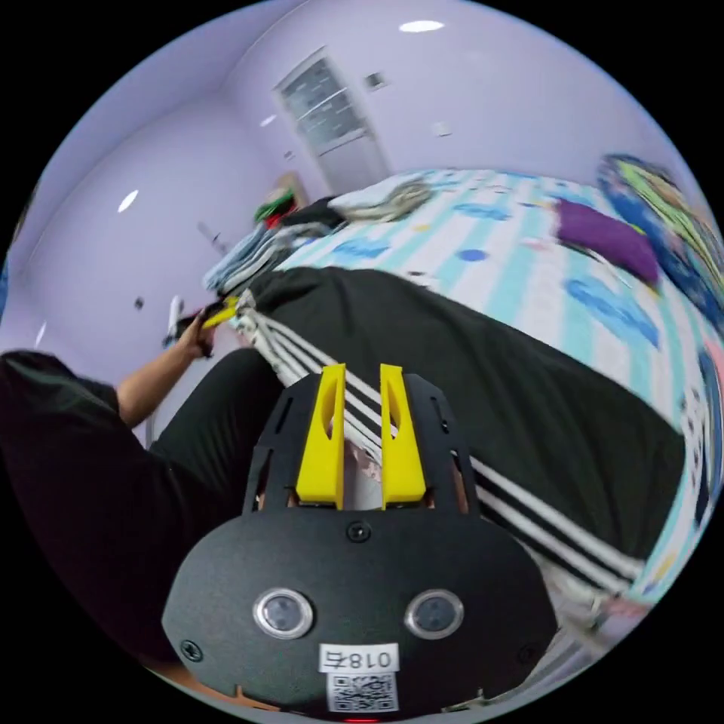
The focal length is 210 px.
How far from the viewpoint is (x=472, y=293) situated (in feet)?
1.102

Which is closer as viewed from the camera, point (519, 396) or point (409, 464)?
point (409, 464)

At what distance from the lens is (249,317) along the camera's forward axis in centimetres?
49.6

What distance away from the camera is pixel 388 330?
0.298 meters

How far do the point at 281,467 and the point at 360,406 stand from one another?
0.662 feet

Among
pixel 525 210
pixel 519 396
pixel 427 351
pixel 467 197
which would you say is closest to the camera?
pixel 519 396

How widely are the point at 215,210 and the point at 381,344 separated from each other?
2764 millimetres

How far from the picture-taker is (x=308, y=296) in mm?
469

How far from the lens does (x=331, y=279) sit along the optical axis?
0.463m

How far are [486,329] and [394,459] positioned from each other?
23.7cm

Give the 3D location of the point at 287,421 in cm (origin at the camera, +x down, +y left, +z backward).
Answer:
(2.2, 2.9, -8.2)

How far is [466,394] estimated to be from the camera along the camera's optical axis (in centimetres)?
22.5

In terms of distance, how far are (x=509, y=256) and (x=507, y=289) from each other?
4.94 inches

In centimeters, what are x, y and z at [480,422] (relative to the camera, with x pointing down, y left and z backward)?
(5.9, -12.9, -20.3)

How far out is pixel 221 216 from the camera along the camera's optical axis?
1.756 m

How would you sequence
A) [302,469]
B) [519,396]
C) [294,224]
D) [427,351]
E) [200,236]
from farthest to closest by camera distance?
[200,236] → [294,224] → [427,351] → [519,396] → [302,469]

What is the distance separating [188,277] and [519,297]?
284.0cm

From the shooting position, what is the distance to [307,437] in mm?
76

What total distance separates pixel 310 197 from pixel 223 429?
263.3 cm

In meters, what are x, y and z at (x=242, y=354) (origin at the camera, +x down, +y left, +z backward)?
(-0.030, 0.271, -0.447)

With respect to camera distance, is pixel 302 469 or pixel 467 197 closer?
pixel 302 469

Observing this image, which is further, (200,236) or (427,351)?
(200,236)

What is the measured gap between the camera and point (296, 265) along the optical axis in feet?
2.202
